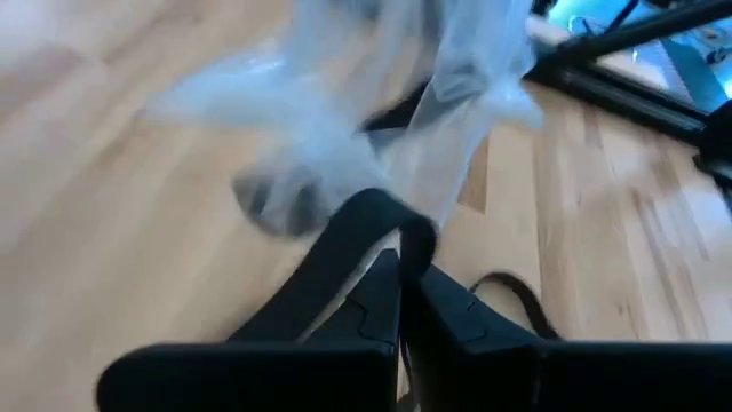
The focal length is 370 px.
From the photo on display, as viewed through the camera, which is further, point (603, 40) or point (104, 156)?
point (603, 40)

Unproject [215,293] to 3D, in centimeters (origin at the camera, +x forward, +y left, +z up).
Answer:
(20.3, 8.4, -4.6)

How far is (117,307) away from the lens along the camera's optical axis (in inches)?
7.33

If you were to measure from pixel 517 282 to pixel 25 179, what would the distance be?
0.31m

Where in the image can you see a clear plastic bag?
(384, 115)

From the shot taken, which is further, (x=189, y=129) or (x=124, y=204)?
(x=189, y=129)

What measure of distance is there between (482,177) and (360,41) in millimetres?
194

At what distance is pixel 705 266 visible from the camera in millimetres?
326

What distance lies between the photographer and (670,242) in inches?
13.09

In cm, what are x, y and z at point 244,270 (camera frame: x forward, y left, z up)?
(21.5, 7.2, -3.6)

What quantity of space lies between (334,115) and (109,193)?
16.8 cm

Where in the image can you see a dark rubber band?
(395, 218)

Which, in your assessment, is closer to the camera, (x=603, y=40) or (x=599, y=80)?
(x=603, y=40)

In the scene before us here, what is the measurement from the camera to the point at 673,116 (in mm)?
440

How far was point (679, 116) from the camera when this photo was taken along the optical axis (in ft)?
1.46

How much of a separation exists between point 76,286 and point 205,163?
0.335ft

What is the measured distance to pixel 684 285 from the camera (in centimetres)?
30.5

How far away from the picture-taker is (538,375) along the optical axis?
0.04 m

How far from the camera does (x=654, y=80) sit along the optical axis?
0.49m
